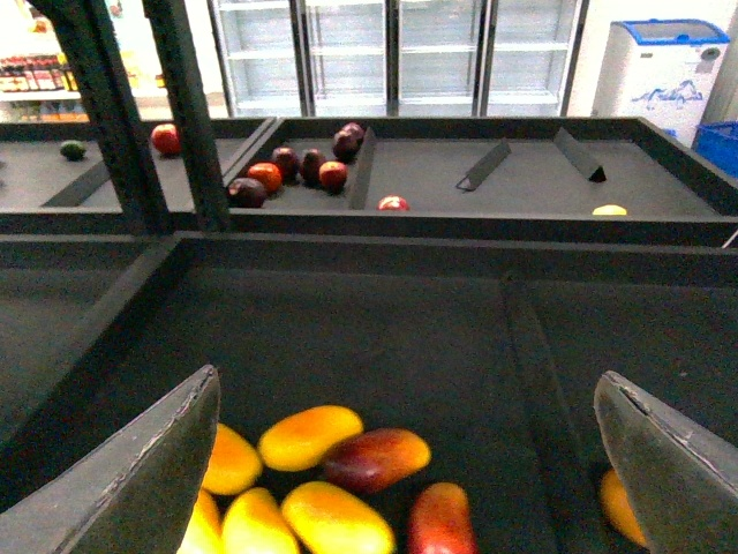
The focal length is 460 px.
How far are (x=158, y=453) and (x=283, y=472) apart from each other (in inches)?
18.42

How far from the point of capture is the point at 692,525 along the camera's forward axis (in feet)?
0.245

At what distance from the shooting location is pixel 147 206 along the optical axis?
0.863 meters

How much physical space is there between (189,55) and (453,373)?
0.642m

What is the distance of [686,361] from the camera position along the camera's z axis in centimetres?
65.3

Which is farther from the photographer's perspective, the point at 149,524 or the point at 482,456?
the point at 482,456

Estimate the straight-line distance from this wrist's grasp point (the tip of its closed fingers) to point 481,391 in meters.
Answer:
0.549

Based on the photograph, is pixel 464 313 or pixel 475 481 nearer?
pixel 475 481

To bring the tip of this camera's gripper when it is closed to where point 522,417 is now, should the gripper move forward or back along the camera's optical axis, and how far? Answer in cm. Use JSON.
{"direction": "forward", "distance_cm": 47.4}

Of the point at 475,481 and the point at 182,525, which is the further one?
the point at 475,481

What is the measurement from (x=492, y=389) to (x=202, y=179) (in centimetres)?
62.2

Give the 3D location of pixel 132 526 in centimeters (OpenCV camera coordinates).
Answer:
(-3.6, 3.7, 7.0)

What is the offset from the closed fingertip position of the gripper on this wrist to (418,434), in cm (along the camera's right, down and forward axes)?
(5.1, 16.2, 45.6)

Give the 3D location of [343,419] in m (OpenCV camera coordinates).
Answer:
(-0.031, 0.158, 0.529)

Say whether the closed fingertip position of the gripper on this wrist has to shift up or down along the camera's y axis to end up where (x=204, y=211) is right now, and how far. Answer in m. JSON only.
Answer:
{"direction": "up", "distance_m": 0.157}

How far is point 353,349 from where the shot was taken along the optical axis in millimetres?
698

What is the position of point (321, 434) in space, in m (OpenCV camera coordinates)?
(-0.053, 0.167, 0.505)

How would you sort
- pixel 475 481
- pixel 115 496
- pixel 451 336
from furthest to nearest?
1. pixel 451 336
2. pixel 475 481
3. pixel 115 496

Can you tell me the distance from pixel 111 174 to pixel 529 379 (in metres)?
0.781

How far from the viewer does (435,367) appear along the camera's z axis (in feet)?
2.163

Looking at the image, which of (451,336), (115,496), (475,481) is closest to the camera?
(115,496)

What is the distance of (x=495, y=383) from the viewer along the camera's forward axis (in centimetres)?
62.7

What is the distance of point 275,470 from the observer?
1.648 feet

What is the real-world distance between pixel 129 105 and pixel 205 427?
84.3cm

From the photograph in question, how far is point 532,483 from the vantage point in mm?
491

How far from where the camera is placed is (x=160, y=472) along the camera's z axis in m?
0.076

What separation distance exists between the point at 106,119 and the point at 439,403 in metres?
0.693
